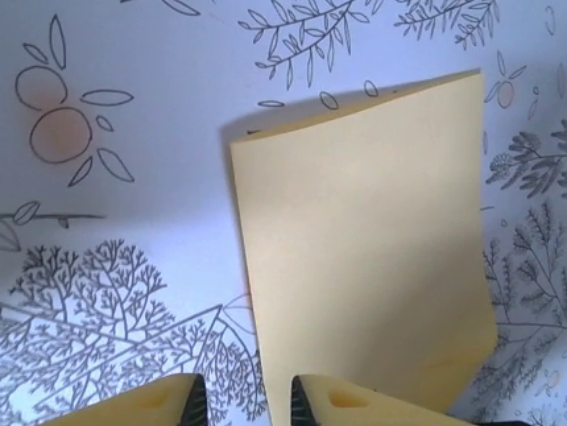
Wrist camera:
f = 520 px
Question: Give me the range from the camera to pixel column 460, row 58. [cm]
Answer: That's 16.9 centimeters.

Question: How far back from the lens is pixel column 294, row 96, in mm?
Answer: Approximately 135 millimeters.

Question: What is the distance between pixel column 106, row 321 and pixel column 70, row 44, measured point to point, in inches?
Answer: 2.4 inches or so.

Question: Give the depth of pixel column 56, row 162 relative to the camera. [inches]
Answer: That's 4.1 inches.

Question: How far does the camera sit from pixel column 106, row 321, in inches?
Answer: 4.6 inches.

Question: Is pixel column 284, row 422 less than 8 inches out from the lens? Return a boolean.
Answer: True

